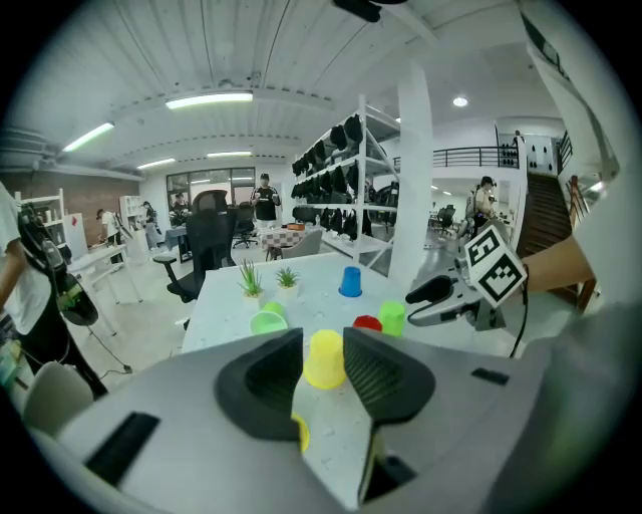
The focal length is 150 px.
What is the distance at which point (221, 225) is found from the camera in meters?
0.983

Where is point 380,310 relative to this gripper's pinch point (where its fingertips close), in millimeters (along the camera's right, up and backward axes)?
(108, -56, -167)

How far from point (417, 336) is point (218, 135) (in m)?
4.801

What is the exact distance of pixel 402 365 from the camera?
5.9 centimetres

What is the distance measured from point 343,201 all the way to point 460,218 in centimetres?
614.1

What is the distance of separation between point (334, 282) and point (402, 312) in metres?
0.283

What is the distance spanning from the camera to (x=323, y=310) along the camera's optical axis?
0.375 m

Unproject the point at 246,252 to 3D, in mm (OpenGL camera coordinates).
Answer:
(-1784, 64, -3365)

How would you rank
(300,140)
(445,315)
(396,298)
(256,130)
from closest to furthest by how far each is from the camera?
(445,315) → (396,298) → (256,130) → (300,140)

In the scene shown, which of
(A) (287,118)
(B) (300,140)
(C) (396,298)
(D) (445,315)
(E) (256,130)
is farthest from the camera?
(B) (300,140)

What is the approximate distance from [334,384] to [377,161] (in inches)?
59.26

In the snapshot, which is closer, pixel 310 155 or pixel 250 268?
pixel 250 268

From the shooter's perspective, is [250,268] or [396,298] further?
[396,298]

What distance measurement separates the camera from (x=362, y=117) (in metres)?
0.960

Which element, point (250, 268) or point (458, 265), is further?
point (250, 268)

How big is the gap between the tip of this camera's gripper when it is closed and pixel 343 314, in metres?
0.271

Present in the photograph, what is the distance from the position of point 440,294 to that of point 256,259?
3.128 metres

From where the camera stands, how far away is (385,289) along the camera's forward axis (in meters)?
0.472

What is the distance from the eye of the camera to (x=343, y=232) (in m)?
1.349

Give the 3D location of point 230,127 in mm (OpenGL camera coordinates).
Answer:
(-2061, 2877, -2493)

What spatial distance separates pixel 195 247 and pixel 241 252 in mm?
2768

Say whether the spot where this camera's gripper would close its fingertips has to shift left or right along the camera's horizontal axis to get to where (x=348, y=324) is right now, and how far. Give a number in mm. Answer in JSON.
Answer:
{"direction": "right", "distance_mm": 54}

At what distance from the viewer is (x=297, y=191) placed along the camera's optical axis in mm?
2448

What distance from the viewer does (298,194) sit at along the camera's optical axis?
2.437 meters

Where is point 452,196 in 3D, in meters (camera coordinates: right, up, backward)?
(5.520, 2.483, -4.934)

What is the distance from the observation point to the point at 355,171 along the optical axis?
1.130m

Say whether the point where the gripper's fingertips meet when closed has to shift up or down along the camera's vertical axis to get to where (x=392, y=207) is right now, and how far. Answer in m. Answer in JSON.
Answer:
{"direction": "up", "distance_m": 0.534}
